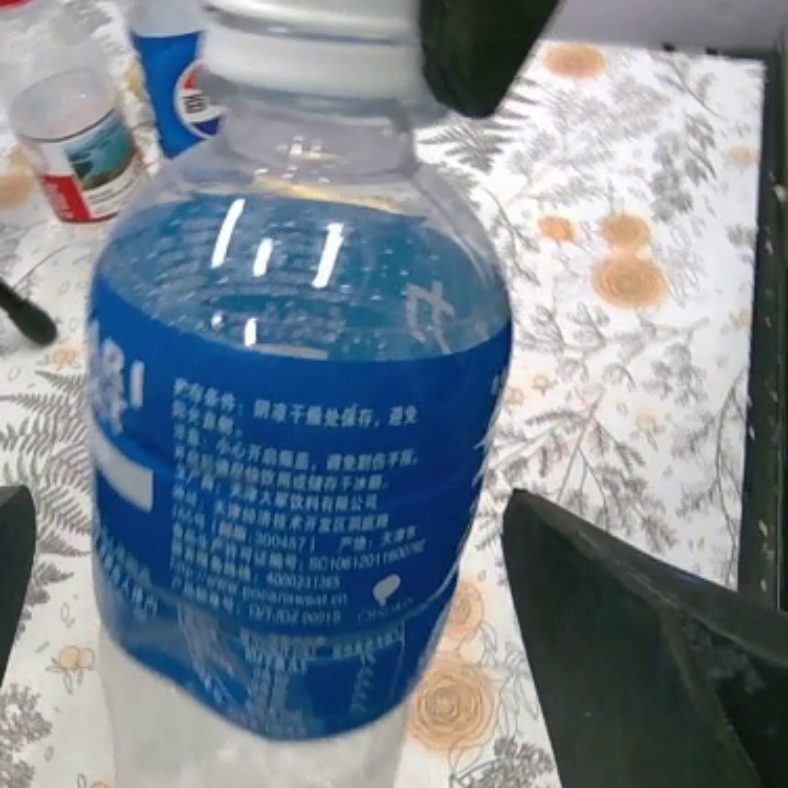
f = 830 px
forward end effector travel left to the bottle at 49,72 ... 32.4 centimetres.
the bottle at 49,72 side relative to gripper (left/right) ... Left.
